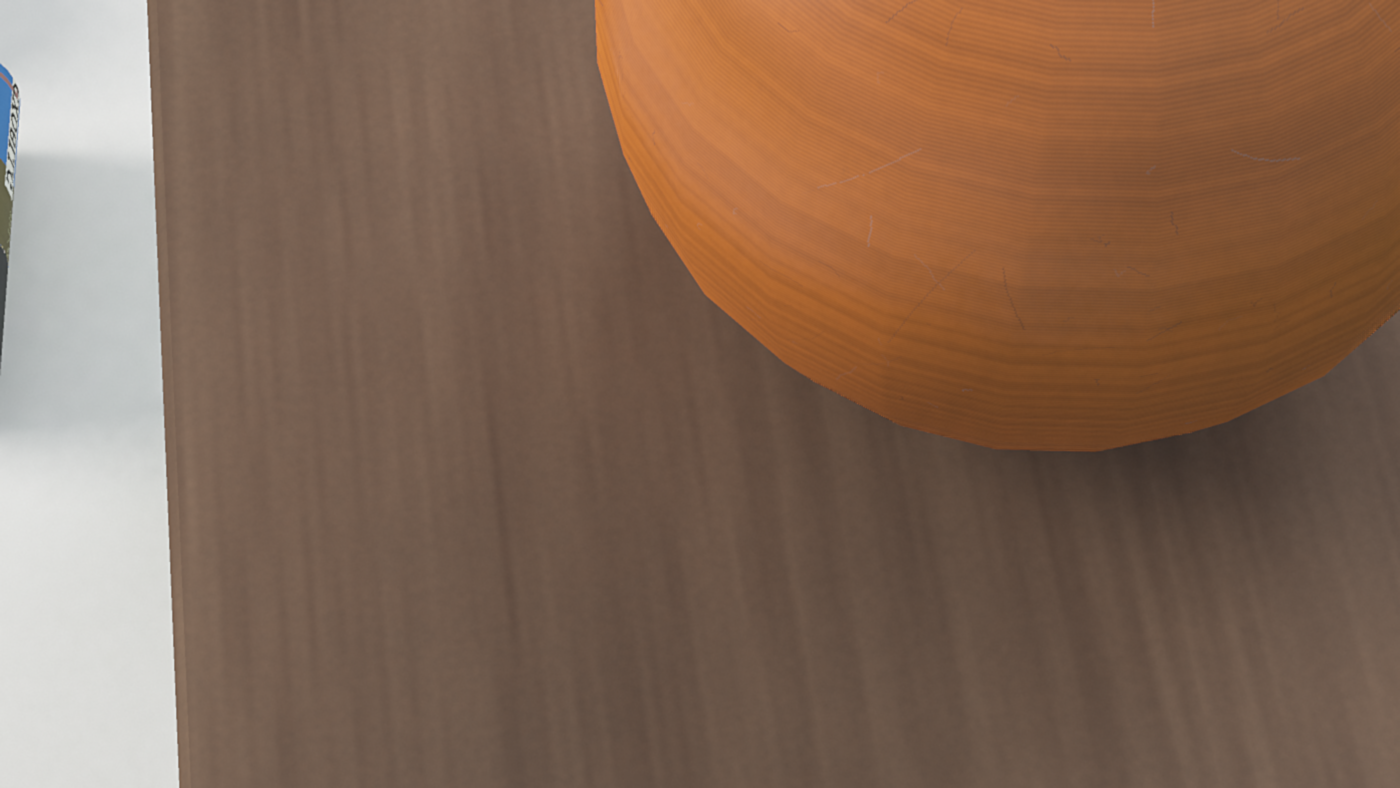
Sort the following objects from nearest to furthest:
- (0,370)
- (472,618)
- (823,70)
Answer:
1. (823,70)
2. (472,618)
3. (0,370)

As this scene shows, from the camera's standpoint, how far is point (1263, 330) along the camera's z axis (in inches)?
8.86

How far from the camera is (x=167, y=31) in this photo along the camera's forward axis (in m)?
0.28

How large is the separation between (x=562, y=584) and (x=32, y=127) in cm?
35.5

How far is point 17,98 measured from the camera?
0.57m

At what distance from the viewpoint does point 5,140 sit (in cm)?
55.6

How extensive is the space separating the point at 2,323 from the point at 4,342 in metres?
0.02

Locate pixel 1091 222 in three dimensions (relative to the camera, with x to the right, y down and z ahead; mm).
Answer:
(26, -11, 216)

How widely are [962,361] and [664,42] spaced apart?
0.03m

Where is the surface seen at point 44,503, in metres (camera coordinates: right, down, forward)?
(-0.109, 0.018, 0.540)

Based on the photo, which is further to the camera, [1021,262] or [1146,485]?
[1146,485]

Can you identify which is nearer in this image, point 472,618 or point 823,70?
point 823,70

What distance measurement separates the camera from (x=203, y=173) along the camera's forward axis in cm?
27.6

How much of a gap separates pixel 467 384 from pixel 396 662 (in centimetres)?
2.6

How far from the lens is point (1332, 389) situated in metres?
0.26

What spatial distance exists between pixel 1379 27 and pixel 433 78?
0.312ft

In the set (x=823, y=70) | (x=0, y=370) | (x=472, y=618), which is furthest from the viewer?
(x=0, y=370)

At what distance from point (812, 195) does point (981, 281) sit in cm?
1.3

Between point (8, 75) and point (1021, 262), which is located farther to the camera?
point (8, 75)

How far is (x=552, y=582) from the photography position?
0.25 metres

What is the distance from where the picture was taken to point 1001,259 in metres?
0.22

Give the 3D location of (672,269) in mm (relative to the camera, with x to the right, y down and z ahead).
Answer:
(-2, -10, 270)

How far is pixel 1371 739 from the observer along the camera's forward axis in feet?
0.81
